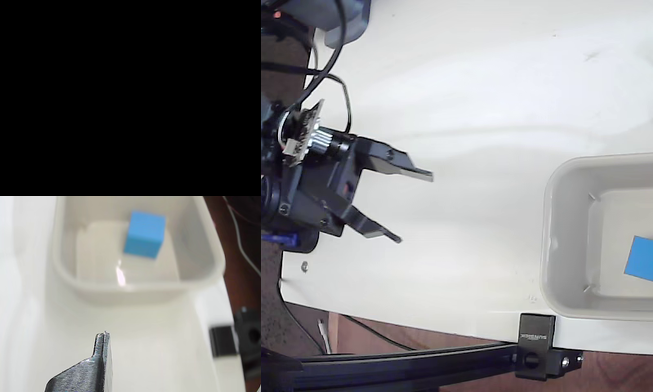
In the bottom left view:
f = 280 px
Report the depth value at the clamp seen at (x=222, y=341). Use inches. 14.8
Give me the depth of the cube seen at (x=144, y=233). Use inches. 15.3
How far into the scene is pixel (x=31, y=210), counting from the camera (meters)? 0.429
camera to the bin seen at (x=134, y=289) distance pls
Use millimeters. 310
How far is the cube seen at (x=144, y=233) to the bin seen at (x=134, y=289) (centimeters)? 11.3
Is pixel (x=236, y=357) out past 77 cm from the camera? no
